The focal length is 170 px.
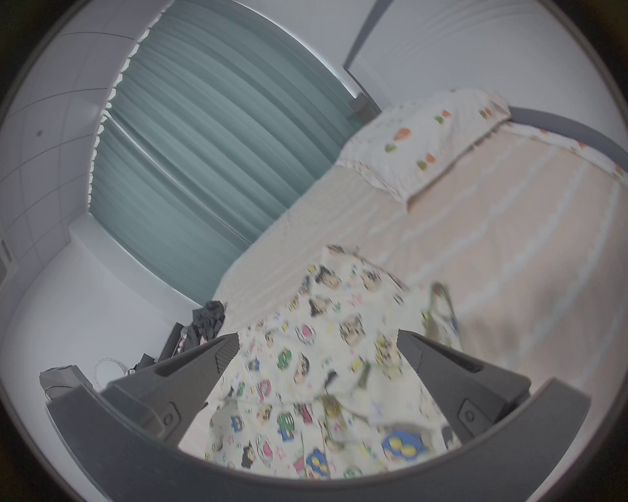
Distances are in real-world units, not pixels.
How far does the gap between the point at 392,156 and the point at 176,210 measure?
2.046 metres

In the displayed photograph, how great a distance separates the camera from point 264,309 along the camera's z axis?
20.30 inches

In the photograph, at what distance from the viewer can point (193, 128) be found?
107.8 cm

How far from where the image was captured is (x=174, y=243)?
171.2 cm

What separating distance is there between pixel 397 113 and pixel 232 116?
1.281m

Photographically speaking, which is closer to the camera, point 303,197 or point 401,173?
point 401,173

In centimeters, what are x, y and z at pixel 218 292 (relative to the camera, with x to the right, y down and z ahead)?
(-82.8, 35.5, 133.7)

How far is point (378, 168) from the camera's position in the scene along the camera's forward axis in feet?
1.262

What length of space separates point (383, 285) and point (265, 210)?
4.935 feet

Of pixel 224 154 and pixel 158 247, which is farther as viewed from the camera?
pixel 158 247

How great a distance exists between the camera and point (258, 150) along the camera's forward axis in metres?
1.259

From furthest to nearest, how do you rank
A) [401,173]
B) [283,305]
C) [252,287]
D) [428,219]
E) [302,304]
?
[252,287] > [283,305] > [302,304] > [401,173] > [428,219]

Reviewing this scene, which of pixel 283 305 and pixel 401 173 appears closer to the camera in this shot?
pixel 401 173

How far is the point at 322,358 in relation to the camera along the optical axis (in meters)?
0.246

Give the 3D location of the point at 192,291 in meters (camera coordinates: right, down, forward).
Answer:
(-1.830, 0.589, 2.180)

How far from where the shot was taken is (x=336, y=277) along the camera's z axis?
331mm

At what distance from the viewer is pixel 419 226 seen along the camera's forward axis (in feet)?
0.889

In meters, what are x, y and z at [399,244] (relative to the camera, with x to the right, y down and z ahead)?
(0.154, -0.013, 0.283)

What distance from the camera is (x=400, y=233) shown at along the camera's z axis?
0.297 meters

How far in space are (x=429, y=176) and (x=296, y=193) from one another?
133.0 cm

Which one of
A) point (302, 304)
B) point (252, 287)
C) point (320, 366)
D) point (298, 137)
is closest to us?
point (320, 366)

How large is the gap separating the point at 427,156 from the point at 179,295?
3165 millimetres

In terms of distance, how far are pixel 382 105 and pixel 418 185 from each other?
2.867 ft
